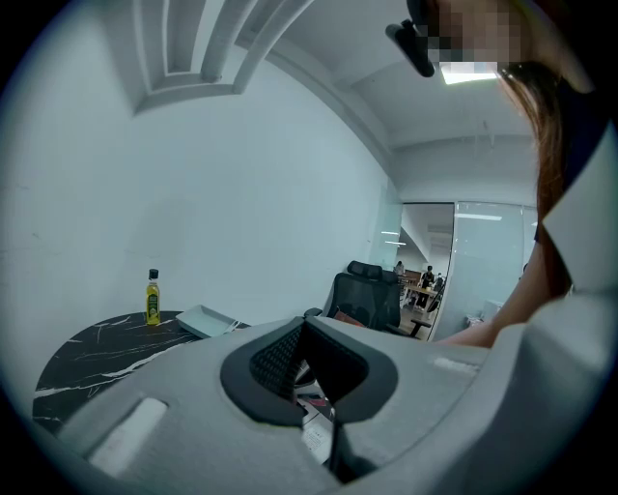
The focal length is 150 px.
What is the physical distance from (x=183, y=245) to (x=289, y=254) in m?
0.68

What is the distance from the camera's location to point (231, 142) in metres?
0.72

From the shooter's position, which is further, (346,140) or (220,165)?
(346,140)

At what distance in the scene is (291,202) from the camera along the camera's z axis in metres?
1.03

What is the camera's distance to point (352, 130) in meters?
1.60

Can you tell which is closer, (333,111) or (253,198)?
(253,198)

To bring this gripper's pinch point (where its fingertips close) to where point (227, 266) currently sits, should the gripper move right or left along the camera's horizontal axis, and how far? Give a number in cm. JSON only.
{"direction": "left", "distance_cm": 48.3}

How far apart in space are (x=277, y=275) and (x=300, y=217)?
46.6cm

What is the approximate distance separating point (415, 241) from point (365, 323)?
12.322ft

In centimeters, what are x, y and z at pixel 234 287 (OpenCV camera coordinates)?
(-45.5, 26.4, 84.5)

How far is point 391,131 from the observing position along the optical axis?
214.5 cm

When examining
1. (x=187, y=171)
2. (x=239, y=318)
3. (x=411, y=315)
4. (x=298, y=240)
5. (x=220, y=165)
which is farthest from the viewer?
(x=411, y=315)

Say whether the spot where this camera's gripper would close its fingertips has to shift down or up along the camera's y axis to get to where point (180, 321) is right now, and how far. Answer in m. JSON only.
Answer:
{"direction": "down", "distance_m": 0.232}

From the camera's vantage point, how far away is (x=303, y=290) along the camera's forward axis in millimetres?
1207

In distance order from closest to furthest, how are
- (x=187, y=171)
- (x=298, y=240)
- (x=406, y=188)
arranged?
(x=187, y=171) → (x=298, y=240) → (x=406, y=188)

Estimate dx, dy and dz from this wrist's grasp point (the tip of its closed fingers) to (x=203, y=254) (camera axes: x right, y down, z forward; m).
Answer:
(-0.586, -0.003, 0.608)

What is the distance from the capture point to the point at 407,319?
3.07m

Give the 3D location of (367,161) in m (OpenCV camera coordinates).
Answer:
(0.773, -1.063, 1.621)

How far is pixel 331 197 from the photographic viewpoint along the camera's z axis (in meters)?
1.28

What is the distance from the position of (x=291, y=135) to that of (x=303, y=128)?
16.8cm

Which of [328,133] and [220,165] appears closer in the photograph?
[220,165]

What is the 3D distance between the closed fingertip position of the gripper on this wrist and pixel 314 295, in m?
1.26

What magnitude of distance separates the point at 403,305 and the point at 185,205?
5.45m

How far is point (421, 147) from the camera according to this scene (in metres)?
2.04

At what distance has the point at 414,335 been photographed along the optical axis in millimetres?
1301

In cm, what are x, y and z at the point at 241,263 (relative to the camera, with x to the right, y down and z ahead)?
(-40.3, 11.1, 86.4)

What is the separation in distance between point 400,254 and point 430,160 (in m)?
3.42
